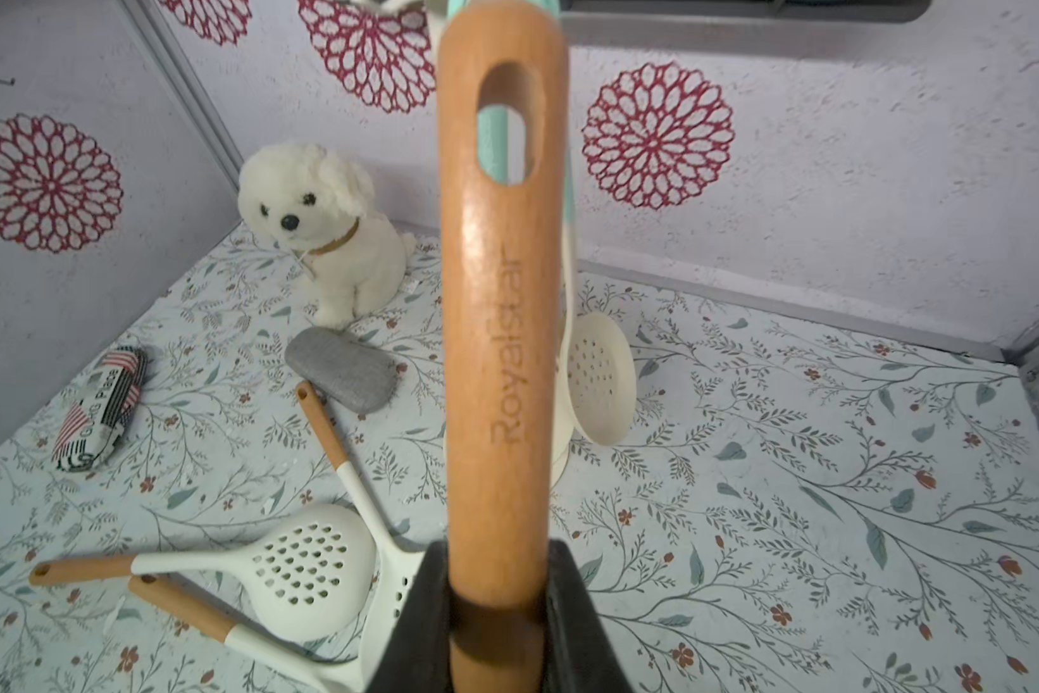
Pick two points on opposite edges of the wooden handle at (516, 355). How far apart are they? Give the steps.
Physical size ~ 1.7 cm
Edge pixels: (445, 355), (555, 355)
Size in the image = 555 - 445 = 110 px
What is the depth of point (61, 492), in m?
0.490
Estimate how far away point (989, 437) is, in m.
0.429
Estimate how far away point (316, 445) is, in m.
0.497
